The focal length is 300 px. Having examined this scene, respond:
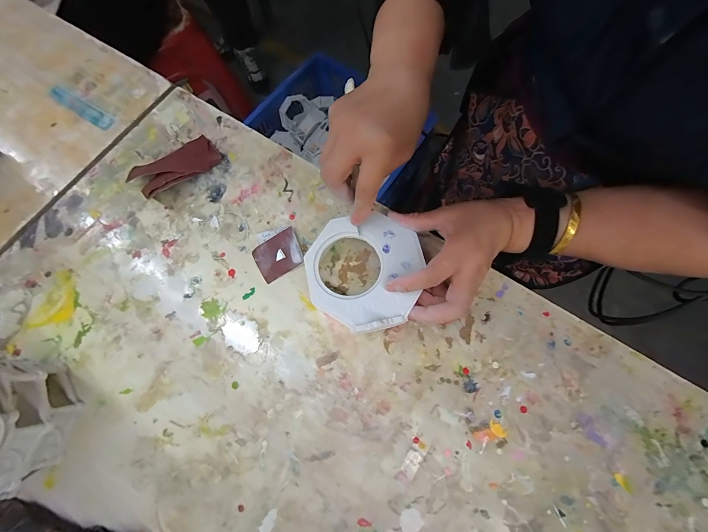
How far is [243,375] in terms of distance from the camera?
0.301 metres

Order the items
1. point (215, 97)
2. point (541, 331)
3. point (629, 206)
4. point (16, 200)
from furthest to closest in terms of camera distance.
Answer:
point (215, 97) > point (16, 200) > point (541, 331) > point (629, 206)

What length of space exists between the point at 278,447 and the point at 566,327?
30.8 cm

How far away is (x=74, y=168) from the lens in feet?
1.234

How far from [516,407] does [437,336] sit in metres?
0.096

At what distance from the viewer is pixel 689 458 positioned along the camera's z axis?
265mm

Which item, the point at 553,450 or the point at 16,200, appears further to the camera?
the point at 16,200

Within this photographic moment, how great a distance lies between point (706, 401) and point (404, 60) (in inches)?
16.18

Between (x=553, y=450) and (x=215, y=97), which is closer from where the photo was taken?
(x=553, y=450)

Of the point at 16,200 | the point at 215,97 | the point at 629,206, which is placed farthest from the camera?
the point at 215,97

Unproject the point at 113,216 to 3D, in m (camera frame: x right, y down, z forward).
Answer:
(-0.288, -0.060, 0.357)

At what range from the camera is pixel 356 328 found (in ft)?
0.903

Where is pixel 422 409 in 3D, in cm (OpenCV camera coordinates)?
(6.6, 13.8, 28.8)

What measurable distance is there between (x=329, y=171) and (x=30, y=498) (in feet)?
1.317

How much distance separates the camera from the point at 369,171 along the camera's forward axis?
247 mm

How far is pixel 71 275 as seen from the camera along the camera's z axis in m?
0.336

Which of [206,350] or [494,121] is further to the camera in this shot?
[494,121]

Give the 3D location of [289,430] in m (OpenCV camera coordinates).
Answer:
(-0.062, 0.158, 0.287)

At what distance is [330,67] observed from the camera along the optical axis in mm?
980

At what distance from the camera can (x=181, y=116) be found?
1.304 feet

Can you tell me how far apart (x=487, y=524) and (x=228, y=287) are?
1.085 feet

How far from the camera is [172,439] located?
0.287 m

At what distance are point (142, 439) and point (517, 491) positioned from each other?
35.0 cm
